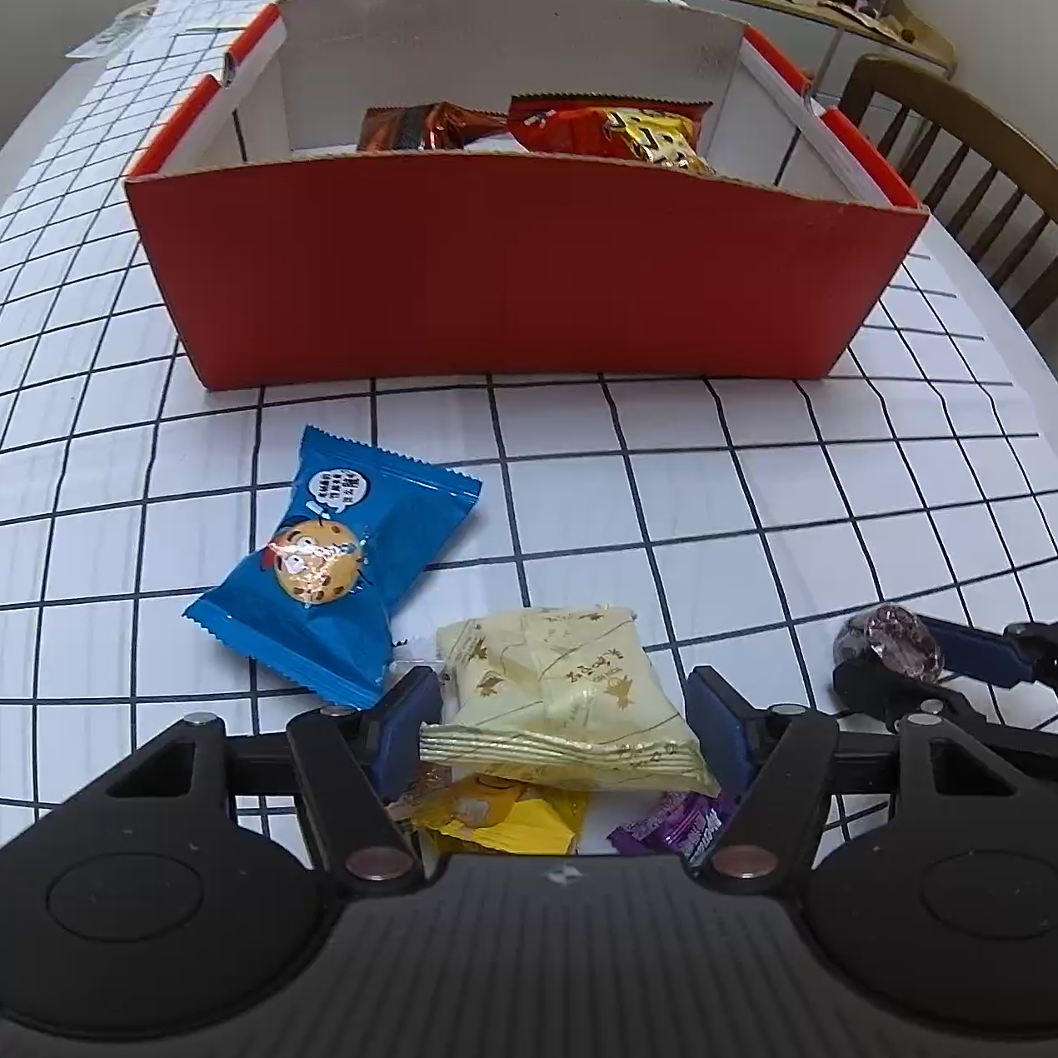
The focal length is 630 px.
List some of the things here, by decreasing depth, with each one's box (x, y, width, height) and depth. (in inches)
1. red snack packet: [357, 102, 150, 50]; 9.8 in
2. red snack packet: [508, 96, 204, 78]; 8.6 in
3. blue cookie packet: [184, 427, 298, 281]; 7.1 in
4. purple candy wrapper: [608, 792, 127, 74]; 6.9 in
5. yellow candy wrapper: [421, 606, 297, 190]; 5.7 in
6. yellow candy wrapper: [408, 776, 180, 79]; 5.6 in

